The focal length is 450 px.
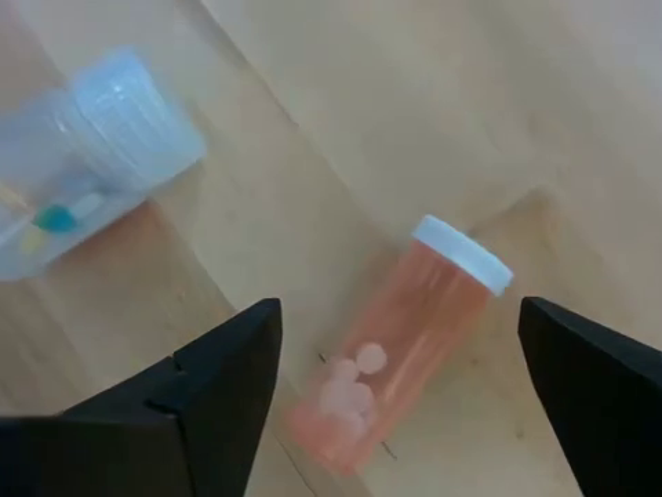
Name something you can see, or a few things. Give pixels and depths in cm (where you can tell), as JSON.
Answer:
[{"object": "orange bottle", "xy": [393, 349], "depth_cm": 11.1}, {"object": "clear bottle", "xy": [55, 164]}]

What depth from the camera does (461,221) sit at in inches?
4.73

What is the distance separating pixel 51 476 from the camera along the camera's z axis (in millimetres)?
39

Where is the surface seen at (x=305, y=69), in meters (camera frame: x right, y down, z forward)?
(-0.007, -0.051, 0.129)

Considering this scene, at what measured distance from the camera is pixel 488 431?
11.6 cm

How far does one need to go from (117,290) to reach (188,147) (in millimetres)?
46

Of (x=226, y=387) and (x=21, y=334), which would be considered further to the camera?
(x=21, y=334)

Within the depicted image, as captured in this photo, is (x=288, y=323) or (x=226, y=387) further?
(x=288, y=323)

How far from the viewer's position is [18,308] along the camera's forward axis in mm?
134

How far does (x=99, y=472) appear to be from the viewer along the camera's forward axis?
4.5cm

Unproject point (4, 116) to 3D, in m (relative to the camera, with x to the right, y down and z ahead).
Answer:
(-0.096, -0.039, 0.139)

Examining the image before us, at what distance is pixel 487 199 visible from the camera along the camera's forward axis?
120 millimetres

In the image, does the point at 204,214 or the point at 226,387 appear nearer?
the point at 226,387

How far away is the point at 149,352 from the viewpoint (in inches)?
5.04

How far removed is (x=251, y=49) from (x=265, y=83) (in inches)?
0.45

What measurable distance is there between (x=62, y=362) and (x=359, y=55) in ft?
0.395

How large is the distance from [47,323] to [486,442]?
0.126 m

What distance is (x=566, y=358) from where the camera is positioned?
85 millimetres
